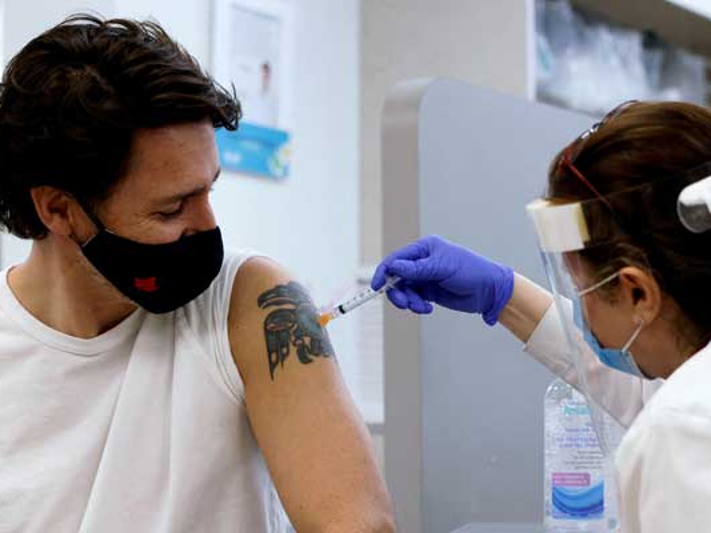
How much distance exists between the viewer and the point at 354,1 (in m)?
3.23

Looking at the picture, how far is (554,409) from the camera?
5.70 feet

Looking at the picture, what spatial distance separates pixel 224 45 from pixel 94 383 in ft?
5.39

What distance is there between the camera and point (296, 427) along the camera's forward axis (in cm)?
132

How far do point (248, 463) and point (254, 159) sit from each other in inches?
66.9

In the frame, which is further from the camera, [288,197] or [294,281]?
[288,197]

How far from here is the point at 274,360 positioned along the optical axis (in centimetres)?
137

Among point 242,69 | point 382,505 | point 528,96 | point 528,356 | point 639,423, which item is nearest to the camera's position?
point 639,423

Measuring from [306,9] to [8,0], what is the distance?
983mm

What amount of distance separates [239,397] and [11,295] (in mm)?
380

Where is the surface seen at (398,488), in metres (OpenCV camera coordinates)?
(0.07, 0.34, 1.60)

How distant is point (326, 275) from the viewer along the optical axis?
3.24 metres

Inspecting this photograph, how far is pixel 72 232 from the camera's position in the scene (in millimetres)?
1438

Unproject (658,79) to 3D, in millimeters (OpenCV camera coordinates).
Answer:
(890, -551, 3059)

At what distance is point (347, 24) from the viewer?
3.22m

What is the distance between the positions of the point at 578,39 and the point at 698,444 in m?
2.02

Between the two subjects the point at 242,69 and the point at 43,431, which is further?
the point at 242,69

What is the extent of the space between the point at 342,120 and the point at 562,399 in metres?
1.70

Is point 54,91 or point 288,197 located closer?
point 54,91

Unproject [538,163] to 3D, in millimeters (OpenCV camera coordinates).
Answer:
(328, -186, 1871)

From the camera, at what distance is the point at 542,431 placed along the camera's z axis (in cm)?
184

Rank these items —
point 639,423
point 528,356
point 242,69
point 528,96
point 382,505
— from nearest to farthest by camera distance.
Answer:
point 639,423
point 382,505
point 528,356
point 528,96
point 242,69

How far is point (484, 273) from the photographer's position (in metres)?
1.50
